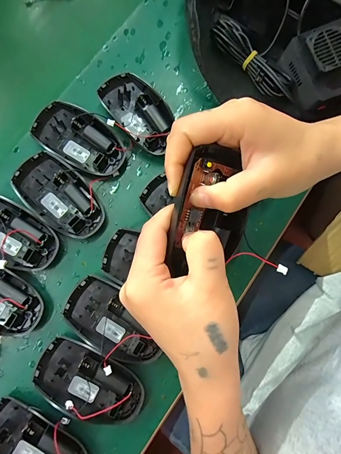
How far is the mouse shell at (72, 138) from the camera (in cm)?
30.6
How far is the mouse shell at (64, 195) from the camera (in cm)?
29.6
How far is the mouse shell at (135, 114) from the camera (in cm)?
31.3
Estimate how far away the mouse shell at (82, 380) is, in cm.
26.7
